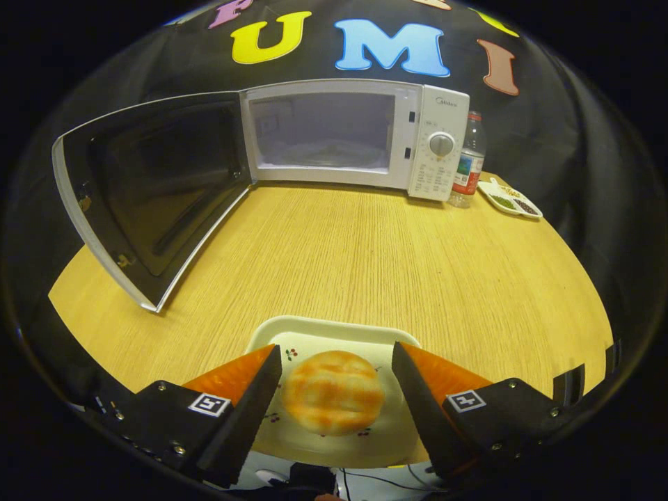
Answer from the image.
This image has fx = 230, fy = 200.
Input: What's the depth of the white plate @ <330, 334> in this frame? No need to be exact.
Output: 19 centimetres
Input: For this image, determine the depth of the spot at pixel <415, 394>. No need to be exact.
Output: 9 centimetres
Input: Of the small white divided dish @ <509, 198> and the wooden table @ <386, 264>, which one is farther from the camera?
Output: the small white divided dish
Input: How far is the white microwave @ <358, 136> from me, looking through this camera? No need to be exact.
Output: 33 centimetres
